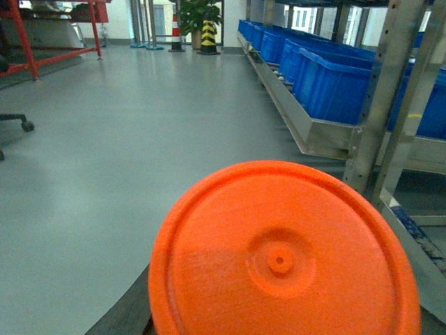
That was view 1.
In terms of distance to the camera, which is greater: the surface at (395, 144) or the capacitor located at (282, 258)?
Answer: the surface at (395, 144)
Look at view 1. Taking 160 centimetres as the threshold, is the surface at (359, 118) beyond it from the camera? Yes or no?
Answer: no
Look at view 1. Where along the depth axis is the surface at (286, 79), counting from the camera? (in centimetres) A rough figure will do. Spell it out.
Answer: one hundred thirty-two centimetres
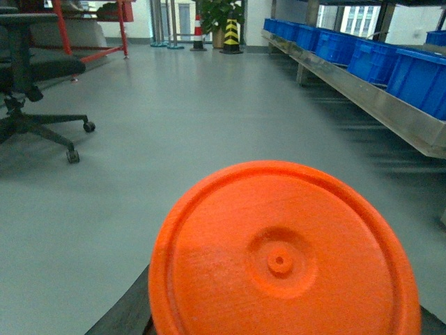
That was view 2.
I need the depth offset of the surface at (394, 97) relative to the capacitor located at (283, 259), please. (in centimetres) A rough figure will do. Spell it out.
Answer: ninety-three centimetres
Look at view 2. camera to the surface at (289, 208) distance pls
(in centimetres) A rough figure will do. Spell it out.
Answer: seven centimetres
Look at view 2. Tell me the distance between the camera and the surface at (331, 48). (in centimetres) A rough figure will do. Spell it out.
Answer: one hundred sixty-one centimetres
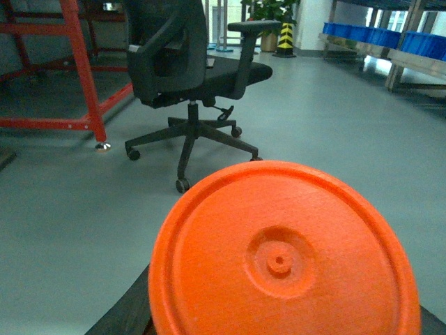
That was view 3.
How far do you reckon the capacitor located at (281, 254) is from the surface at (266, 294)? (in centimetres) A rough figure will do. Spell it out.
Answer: one centimetre
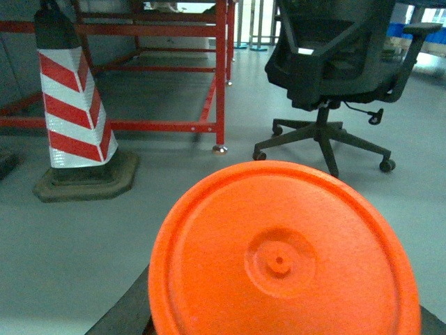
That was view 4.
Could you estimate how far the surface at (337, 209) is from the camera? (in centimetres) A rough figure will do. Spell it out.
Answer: seven centimetres
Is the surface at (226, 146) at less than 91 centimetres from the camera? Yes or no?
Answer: no
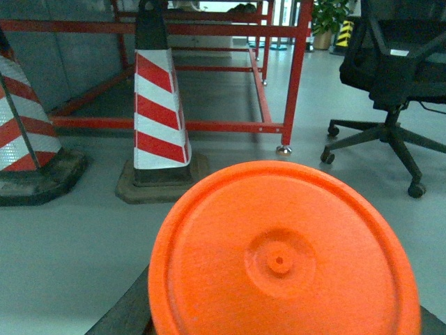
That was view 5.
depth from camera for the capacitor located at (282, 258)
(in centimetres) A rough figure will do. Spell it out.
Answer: seven centimetres
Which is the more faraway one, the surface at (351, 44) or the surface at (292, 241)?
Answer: the surface at (351, 44)
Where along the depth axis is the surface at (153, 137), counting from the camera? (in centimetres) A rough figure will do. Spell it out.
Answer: one hundred one centimetres
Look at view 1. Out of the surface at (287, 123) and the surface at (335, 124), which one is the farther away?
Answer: the surface at (287, 123)
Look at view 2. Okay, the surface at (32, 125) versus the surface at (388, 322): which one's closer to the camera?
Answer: the surface at (388, 322)
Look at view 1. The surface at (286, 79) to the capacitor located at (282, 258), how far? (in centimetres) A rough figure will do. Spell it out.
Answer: one hundred thirty-six centimetres
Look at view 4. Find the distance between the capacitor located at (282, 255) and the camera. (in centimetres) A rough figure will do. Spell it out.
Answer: seven centimetres
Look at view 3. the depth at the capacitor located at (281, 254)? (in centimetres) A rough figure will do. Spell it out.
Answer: seven centimetres
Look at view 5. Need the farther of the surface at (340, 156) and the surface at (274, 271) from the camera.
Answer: the surface at (340, 156)
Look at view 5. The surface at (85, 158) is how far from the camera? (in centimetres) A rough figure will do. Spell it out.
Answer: one hundred twenty-four centimetres
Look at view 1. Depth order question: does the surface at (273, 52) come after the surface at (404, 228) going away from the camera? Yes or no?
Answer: yes
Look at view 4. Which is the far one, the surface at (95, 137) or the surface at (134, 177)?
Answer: the surface at (134, 177)
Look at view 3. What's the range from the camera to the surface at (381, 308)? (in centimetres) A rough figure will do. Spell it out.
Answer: six centimetres
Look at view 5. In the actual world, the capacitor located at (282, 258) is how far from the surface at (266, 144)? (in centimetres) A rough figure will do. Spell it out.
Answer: one hundred forty-six centimetres
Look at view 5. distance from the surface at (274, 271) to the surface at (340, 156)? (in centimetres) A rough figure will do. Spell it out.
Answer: one hundred forty-five centimetres
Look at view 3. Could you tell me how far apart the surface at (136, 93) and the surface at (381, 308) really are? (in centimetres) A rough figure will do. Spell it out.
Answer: one hundred fifteen centimetres
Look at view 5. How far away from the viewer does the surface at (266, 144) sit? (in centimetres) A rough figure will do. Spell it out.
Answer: one hundred fifty centimetres
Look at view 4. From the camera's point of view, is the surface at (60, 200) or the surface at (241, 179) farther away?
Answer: the surface at (60, 200)
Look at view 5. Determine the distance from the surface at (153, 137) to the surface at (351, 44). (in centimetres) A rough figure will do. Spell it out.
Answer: ninety-eight centimetres
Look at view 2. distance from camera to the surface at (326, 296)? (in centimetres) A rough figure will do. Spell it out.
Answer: seven centimetres
